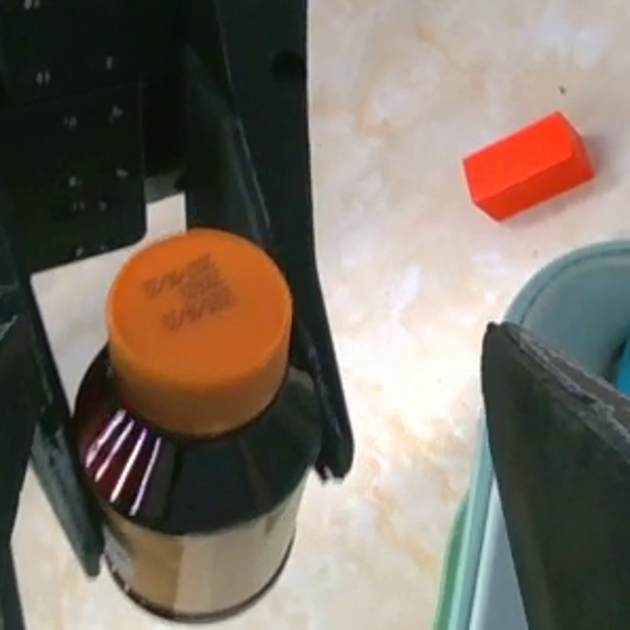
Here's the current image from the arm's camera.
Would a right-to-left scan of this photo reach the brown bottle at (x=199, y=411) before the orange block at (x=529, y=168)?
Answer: No.
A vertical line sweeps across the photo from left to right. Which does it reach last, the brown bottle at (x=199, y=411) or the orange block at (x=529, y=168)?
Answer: The orange block.
